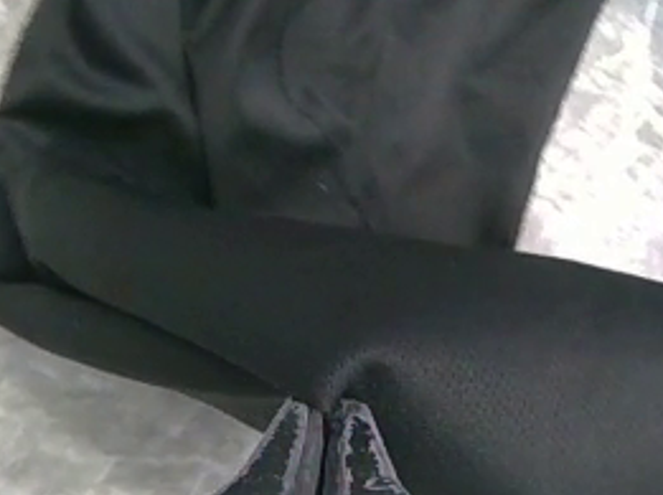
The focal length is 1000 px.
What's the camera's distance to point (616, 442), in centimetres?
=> 17.5
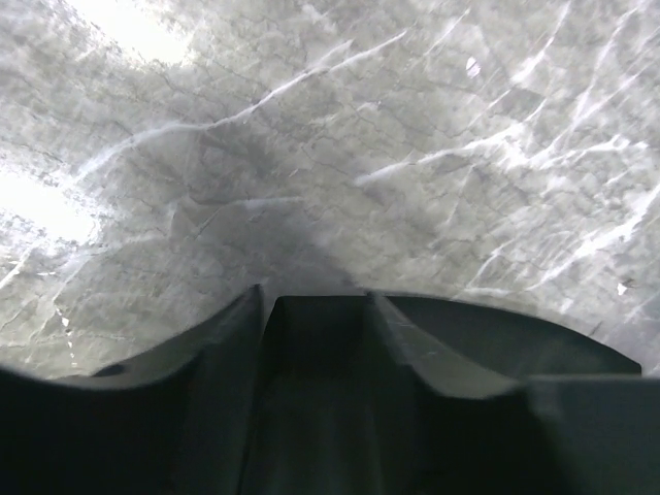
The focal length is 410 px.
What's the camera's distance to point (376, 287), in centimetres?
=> 17.9
